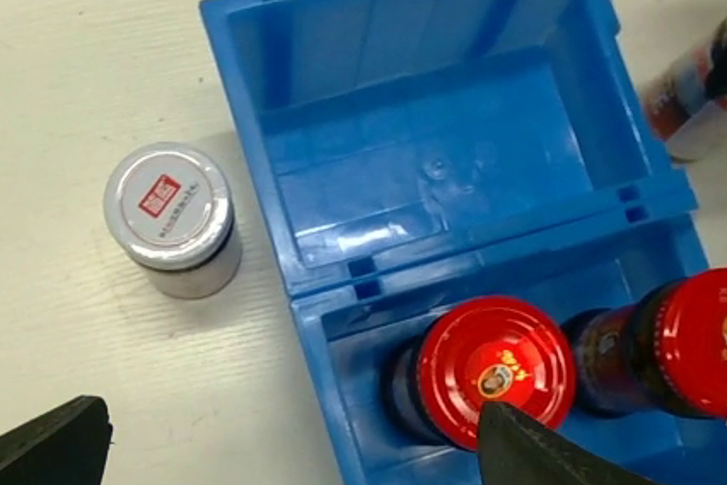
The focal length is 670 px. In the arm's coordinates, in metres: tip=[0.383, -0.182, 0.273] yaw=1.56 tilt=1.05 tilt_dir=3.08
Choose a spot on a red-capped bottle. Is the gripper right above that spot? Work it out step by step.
Red-capped bottle: pixel (710, 345)
Going straight down, the gripper lands at: (268, 438)
Offset right in the picture ≈ 0.185 m
Offset up in the picture ≈ 0.036 m
Picture right, in the arm's axes = (cos(yaw), sin(yaw)) = (cos(1.56), sin(1.56)) = (0.011, 1.000)
Picture up, in the arm's axes = (-sin(yaw), cos(yaw)) = (-1.000, 0.011)
Move = offset right · picture right + offset up · picture up = 0.185 · (0.011, 1.000) + 0.036 · (-1.000, 0.011) = (-0.034, 0.185) m
Target = tip + move = (0.383, -0.182) + (-0.034, 0.185) = (0.349, 0.003) m
Distance to move = √((-0.034)² + 0.185²) = 0.188 m
Lined up (within 0.02 m)? 0.188 ≥ 0.02, so no
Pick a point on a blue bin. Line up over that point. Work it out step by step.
Blue bin: pixel (449, 146)
Going straight down, the gripper lands at: (268, 438)
Offset right in the picture ≈ 0.114 m
Offset up in the picture ≈ 0.186 m
Picture right, in the arm's axes = (cos(yaw), sin(yaw)) = (cos(1.56), sin(1.56)) = (0.011, 1.000)
Picture up, in the arm's axes = (-sin(yaw), cos(yaw)) = (-1.000, 0.011)
Move = offset right · picture right + offset up · picture up = 0.114 · (0.011, 1.000) + 0.186 · (-1.000, 0.011) = (-0.185, 0.116) m
Target = tip + move = (0.383, -0.182) + (-0.185, 0.116) = (0.198, -0.066) m
Distance to move = √((-0.185)² + 0.116²) = 0.218 m
Lined up to begin with (within 0.02 m)? 0.218 ≥ 0.02, so no
